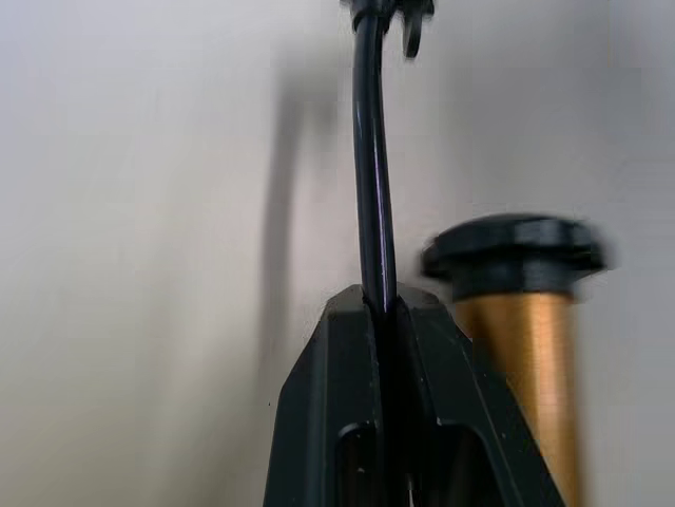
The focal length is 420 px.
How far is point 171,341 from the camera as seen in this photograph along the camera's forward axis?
125mm

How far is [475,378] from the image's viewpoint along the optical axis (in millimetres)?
62

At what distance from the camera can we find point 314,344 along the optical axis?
7.1 cm

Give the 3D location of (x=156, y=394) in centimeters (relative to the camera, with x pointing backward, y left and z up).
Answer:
(-11.9, 5.3, -4.1)

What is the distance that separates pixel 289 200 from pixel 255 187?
13 millimetres

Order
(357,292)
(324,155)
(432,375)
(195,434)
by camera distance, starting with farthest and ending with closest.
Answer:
(324,155)
(195,434)
(357,292)
(432,375)

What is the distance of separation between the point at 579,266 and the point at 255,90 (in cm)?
12.7

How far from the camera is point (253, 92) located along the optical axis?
0.518 ft

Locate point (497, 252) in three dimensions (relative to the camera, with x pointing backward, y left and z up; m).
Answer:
(-0.100, -0.039, 0.001)

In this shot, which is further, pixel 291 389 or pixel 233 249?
pixel 233 249

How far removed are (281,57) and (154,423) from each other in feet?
0.455

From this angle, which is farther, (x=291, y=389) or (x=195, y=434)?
(x=195, y=434)

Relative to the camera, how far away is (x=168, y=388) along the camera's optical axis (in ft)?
0.393

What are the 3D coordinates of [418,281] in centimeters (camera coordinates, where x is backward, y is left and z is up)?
(-12.7, -2.5, -0.8)

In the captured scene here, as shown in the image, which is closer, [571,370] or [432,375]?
[432,375]

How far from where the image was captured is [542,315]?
97mm

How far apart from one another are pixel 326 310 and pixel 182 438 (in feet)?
0.218

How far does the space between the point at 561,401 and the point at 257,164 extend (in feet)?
0.382

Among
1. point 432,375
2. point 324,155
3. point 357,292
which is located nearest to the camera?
point 432,375

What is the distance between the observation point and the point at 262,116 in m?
0.153

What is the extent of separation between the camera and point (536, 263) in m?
0.099

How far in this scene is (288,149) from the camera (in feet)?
0.482
